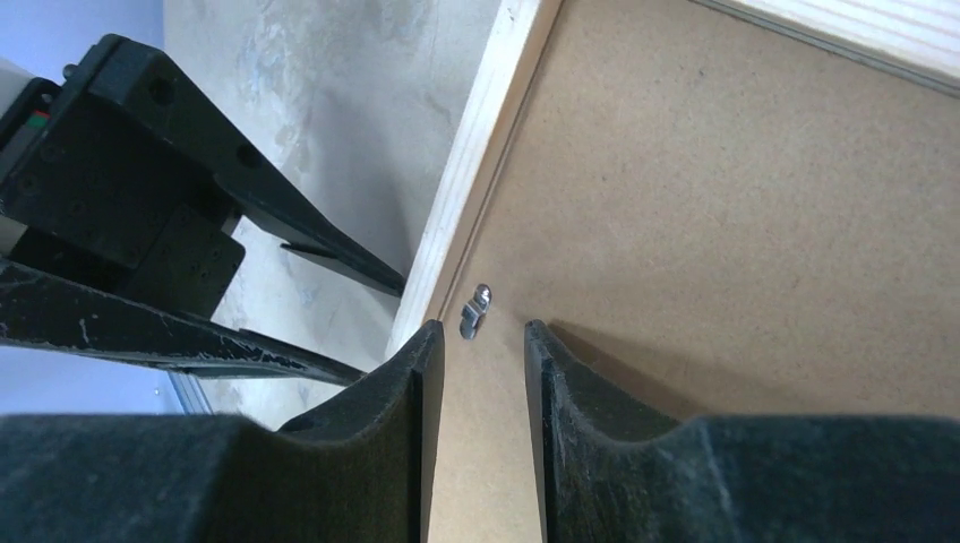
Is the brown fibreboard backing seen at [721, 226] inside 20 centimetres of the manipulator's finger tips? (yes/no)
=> Yes
